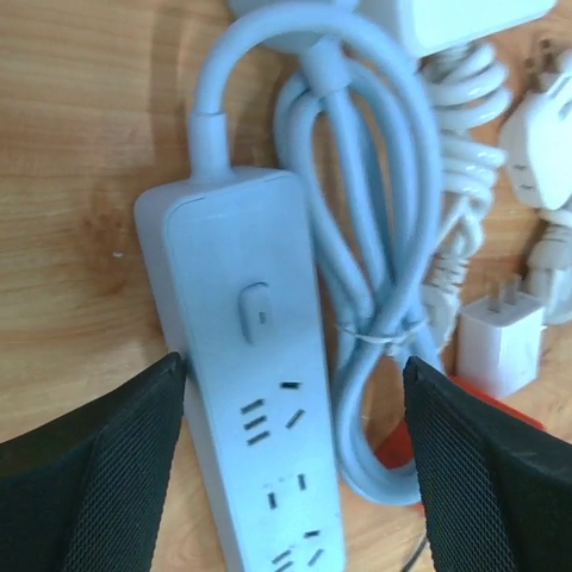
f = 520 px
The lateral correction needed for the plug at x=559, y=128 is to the right.
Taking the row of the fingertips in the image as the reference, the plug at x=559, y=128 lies above it.
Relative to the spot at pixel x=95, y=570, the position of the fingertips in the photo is higher.
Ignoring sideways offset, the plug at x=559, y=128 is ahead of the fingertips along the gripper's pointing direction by 4.9 in.
